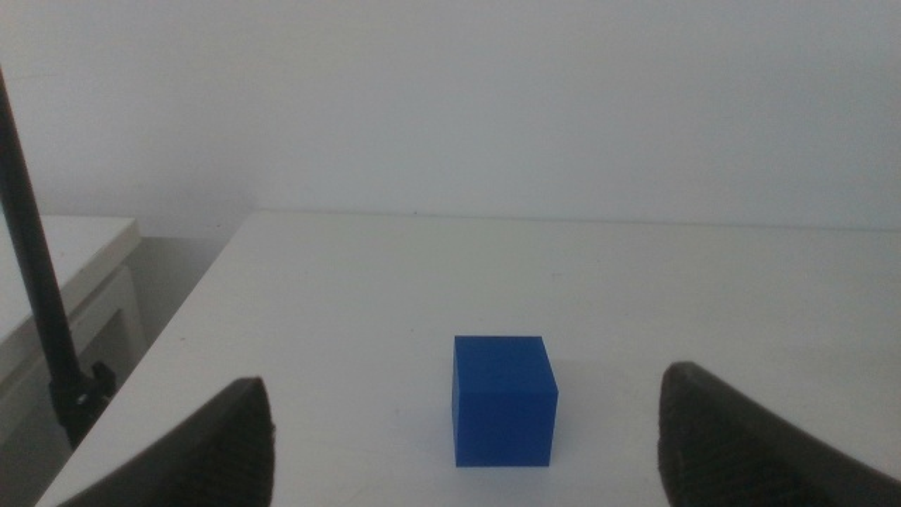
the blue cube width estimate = 5.2cm
